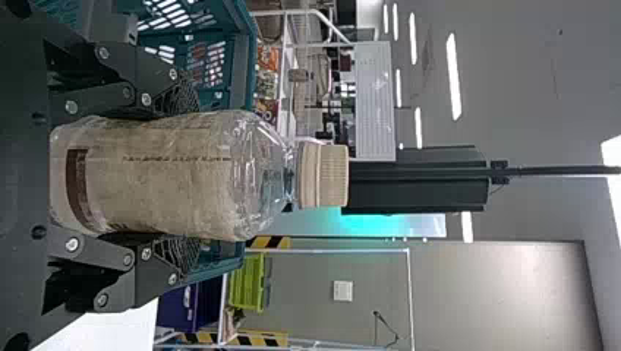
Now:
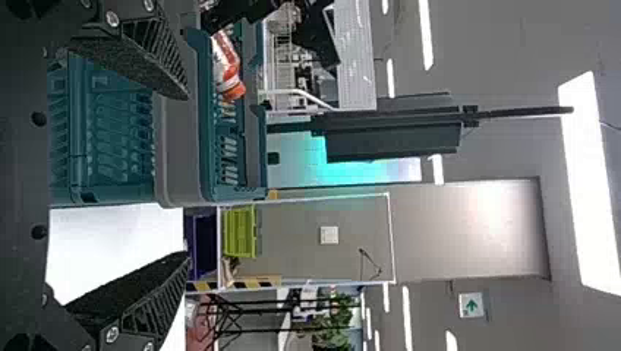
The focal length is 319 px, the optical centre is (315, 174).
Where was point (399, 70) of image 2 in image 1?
[426, 119]
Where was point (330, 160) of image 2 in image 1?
[344, 212]
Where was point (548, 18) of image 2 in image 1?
[585, 71]
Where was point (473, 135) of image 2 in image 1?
[504, 191]
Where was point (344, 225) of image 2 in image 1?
[360, 282]
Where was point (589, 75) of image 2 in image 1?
out of view
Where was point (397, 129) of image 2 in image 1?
[418, 183]
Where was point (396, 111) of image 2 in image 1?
[417, 164]
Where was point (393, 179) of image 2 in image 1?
[415, 233]
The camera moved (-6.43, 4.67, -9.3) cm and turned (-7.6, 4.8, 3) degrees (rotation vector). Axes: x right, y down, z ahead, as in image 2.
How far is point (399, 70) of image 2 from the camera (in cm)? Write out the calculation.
In image 1: (426, 119)
Lens distortion: small
Without the rotation = (426, 119) rotated by (7.6, -4.8, -3) degrees = (396, 71)
Shift in x = 396 - 399 = -3 px, too small to triangulate
Depth ~ 577.9 cm
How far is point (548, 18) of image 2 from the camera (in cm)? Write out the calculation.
In image 1: (585, 71)
Lens distortion: small
Without the rotation = (585, 71) rotated by (7.6, -4.8, -3) degrees = (548, 17)
Shift in y = 17 - 18 = -1 px, too small to triangulate
Depth ~ 213.8 cm
